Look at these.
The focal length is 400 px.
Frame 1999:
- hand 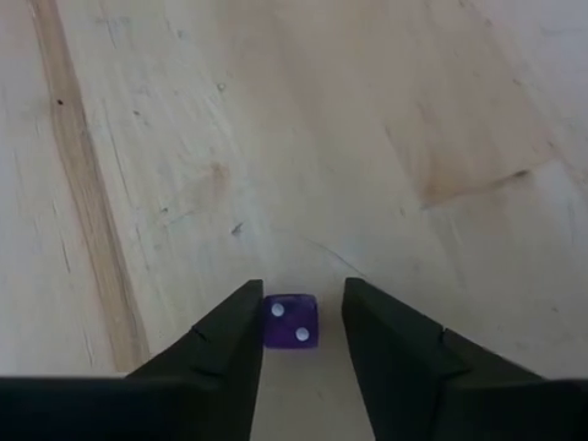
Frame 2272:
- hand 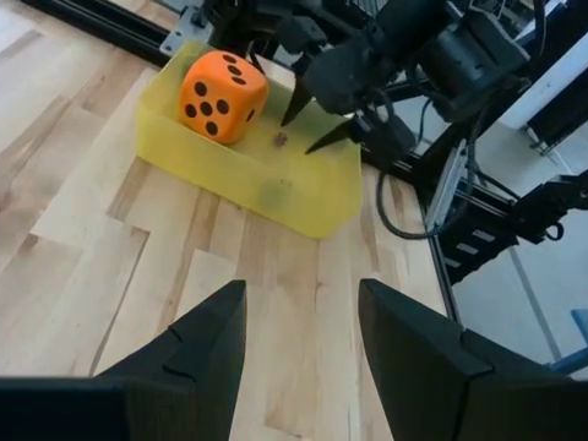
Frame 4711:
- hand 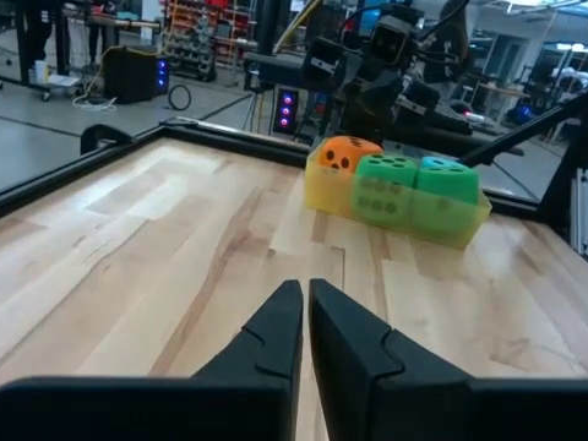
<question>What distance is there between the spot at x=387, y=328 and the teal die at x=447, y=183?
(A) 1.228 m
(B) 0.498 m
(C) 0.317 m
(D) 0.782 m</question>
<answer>B</answer>
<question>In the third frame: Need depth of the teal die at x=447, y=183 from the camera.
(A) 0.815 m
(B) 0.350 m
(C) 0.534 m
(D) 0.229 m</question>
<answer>C</answer>
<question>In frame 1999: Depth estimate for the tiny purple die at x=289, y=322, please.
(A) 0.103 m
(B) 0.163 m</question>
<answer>A</answer>
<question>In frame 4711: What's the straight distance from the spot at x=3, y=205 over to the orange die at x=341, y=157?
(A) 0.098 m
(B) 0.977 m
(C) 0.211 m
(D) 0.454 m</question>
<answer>D</answer>
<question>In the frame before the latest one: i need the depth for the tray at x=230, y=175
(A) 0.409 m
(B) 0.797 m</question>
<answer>A</answer>
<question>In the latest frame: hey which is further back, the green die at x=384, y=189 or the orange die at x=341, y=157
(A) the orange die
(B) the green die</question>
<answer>A</answer>
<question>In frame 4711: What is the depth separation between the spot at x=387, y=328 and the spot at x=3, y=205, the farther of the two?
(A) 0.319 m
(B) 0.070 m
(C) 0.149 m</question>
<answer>A</answer>
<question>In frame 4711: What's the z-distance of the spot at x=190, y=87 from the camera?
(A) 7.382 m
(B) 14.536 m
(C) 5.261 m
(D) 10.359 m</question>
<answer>C</answer>
